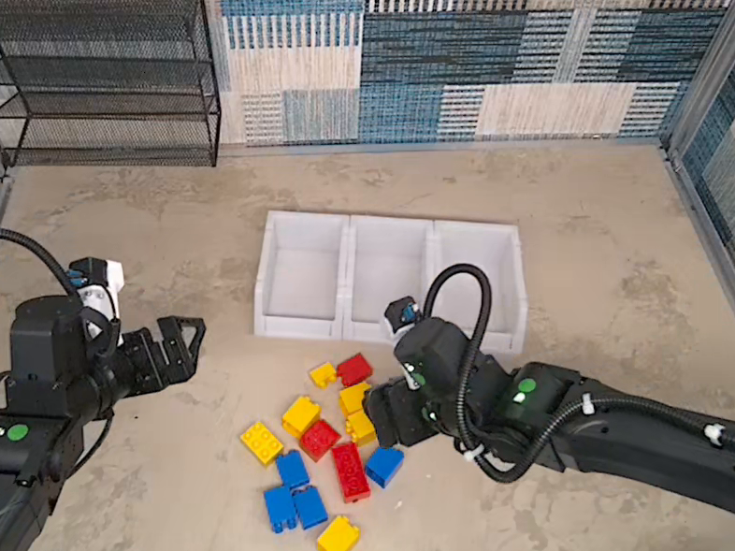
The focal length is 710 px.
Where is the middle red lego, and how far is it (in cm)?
(317, 440), 89.1 cm
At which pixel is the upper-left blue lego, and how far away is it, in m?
(292, 467), 0.881 m
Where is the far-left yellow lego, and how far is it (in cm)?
(262, 442), 88.7 cm
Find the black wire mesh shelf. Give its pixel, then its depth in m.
(64, 60), 1.113 m
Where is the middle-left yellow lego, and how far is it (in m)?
(302, 413), 0.902 m
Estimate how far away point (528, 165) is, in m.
1.211
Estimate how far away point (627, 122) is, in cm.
124.0
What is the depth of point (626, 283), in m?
1.052
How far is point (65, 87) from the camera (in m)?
1.163
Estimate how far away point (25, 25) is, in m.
1.064
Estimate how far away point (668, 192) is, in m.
1.164
